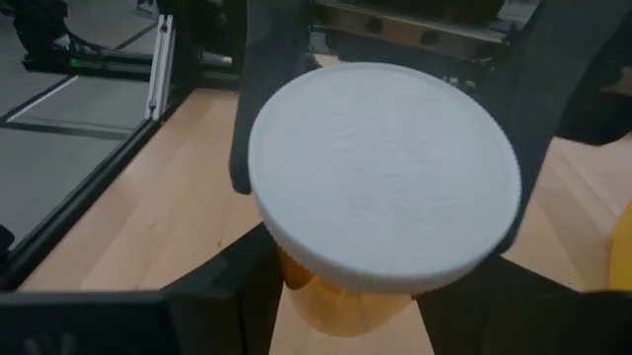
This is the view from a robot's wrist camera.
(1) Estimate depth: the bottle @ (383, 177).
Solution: 5.2 centimeters.
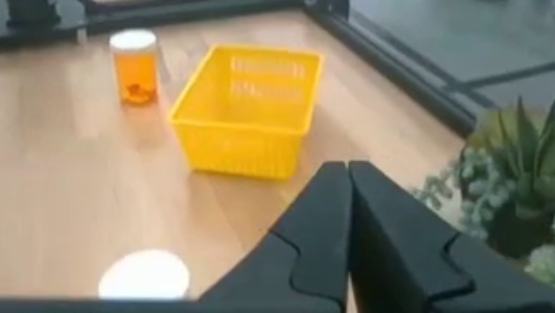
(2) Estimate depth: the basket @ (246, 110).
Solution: 55.5 centimeters.
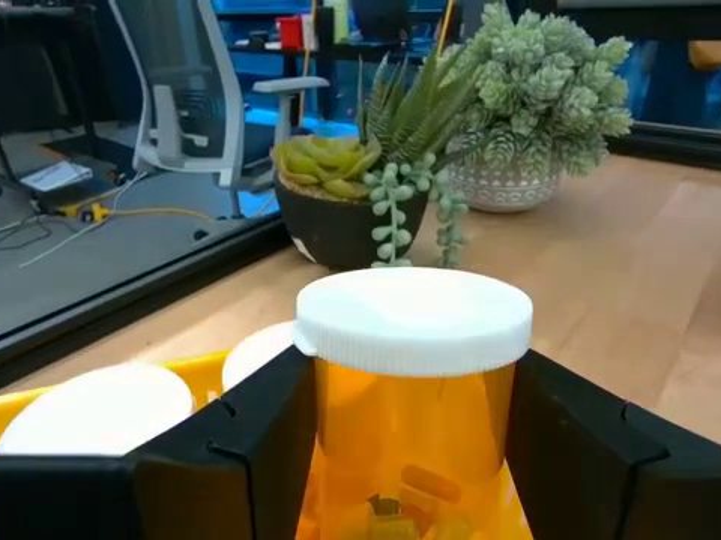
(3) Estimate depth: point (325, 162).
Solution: 28.4 centimeters.
